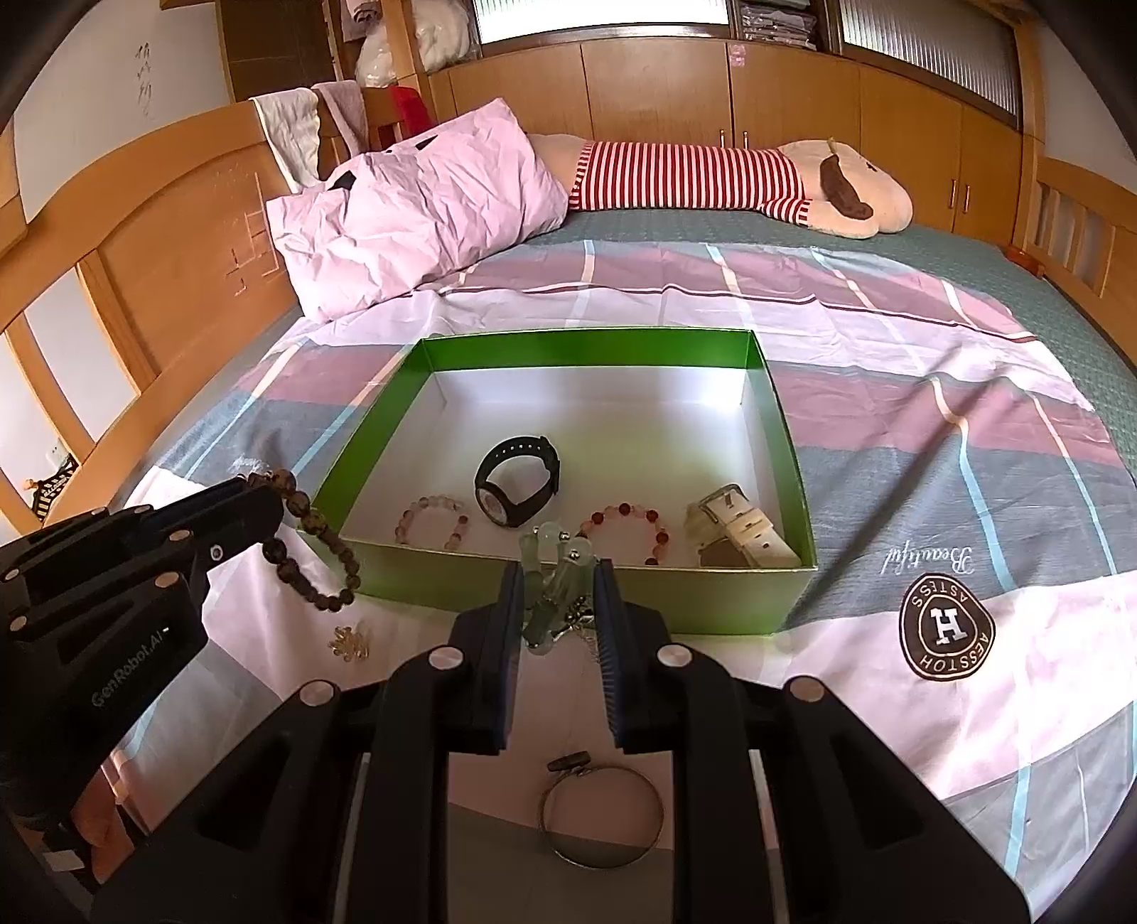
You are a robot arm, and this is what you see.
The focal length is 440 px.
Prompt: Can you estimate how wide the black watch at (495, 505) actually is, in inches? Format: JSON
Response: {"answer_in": 2.8}

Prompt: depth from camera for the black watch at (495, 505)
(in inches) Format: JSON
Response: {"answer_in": 11.1}

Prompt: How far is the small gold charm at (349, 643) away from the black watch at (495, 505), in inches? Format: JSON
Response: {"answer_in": 5.3}

